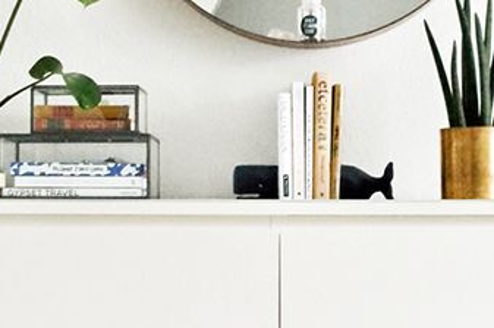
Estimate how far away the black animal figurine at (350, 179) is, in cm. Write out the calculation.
Edge pixels: (232, 181), (393, 181)
Physical size ≈ 35.1 cm
Apparent size = 393 - 232 = 161 px
Focal length ≈ 1000 px
Distance from the camera = focal length * physical size / apparent size = 1000 * 35.1 / 161 = 218.0 cm
